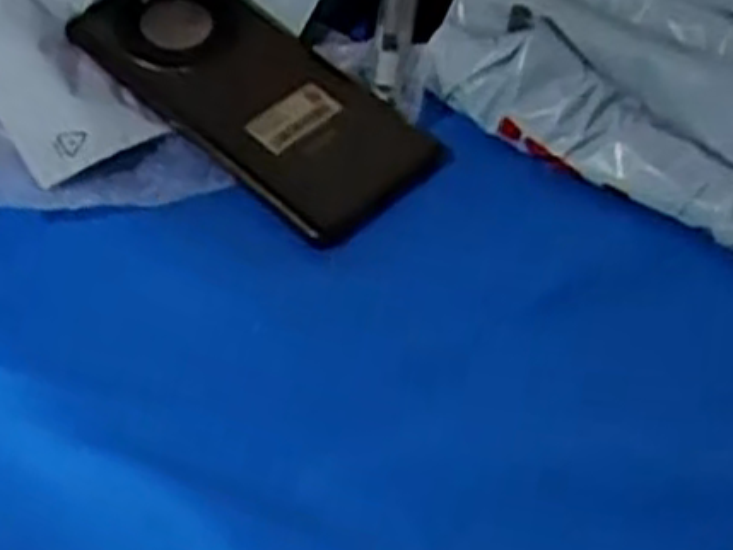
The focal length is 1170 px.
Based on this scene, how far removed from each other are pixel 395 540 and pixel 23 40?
0.27 m

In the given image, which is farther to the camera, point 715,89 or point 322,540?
point 715,89

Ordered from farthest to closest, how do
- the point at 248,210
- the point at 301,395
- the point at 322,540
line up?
1. the point at 248,210
2. the point at 301,395
3. the point at 322,540

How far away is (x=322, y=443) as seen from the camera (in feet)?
1.38

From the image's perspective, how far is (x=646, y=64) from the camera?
486mm

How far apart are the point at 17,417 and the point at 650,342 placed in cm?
23.3

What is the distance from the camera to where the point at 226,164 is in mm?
488

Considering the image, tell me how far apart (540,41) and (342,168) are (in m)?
0.10

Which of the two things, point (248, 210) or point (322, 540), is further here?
point (248, 210)

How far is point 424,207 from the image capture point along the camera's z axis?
18.83 inches

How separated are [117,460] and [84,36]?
0.21 metres

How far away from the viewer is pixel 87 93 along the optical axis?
0.49m

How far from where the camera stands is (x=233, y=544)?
1.275 feet

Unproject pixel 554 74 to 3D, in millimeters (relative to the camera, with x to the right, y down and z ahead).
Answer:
(75, -80, 480)

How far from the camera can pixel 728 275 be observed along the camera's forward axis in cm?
45.6

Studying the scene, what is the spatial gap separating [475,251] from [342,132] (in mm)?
77

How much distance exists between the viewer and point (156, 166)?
0.49 m

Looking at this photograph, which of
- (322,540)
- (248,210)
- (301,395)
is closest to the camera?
(322,540)

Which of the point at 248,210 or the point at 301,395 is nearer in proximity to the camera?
the point at 301,395

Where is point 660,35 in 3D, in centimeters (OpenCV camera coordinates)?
(12.0, -9.9, 49.6)

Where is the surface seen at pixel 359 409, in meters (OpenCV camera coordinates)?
(-0.003, 0.049, 0.429)

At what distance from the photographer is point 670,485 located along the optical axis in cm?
41.7

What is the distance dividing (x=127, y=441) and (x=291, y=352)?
72 mm
